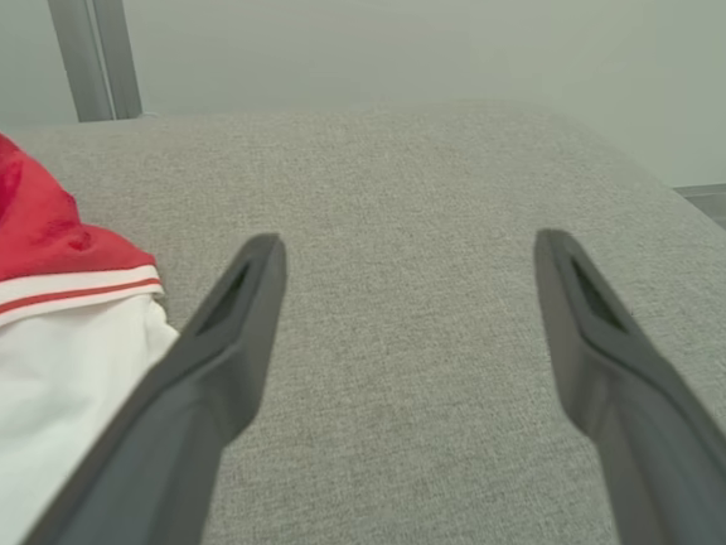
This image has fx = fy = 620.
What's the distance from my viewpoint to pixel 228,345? Looks like 9 centimetres.
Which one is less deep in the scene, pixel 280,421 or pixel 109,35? Pixel 280,421.
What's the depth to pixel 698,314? Looks like 30 centimetres.
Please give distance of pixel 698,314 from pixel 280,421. My estimate is 21 centimetres.
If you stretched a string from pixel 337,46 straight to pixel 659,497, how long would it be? Roughly 75 centimetres.
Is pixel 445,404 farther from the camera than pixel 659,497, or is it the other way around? Farther: pixel 445,404
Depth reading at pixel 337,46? Pixel 337,46 sits about 75 centimetres away.
